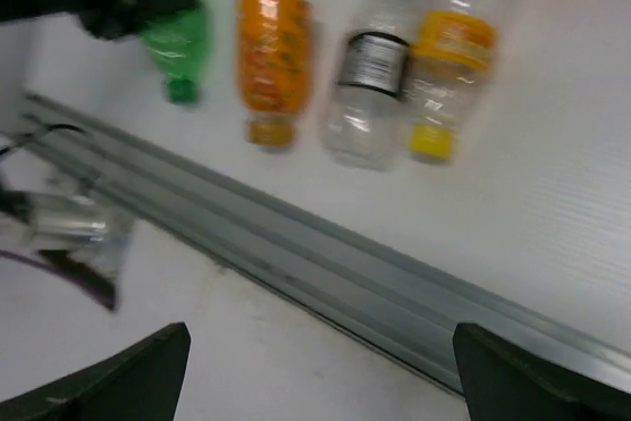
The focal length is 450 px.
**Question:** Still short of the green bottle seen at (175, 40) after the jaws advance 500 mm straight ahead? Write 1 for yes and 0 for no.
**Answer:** 0

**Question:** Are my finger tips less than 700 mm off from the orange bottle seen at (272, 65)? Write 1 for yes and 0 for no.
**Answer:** 1

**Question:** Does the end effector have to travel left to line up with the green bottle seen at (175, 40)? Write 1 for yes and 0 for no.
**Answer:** 1

